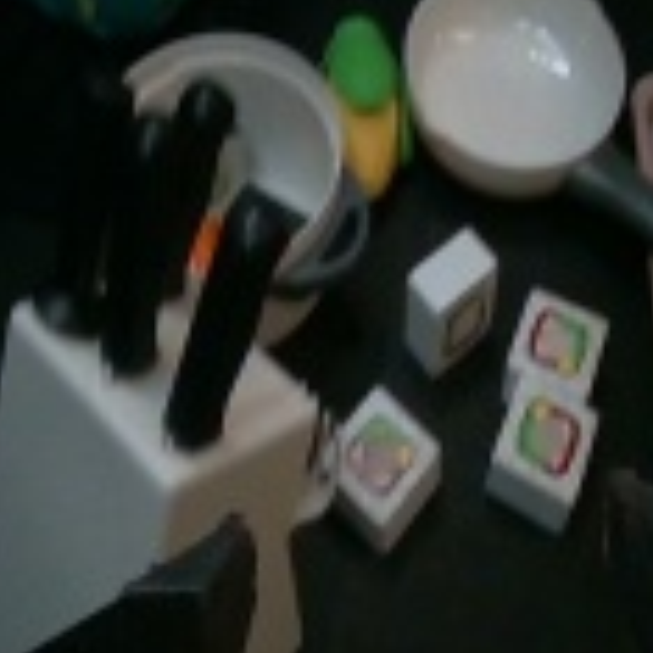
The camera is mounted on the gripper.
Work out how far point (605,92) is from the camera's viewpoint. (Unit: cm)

~46.1 cm.

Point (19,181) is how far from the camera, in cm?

~46.6 cm.

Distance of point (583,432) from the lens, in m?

~0.353 m.

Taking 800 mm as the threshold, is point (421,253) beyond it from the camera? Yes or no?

No.

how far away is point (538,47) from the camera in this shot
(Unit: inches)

~19.5 in.

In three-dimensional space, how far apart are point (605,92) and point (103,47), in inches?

~11.0 in.

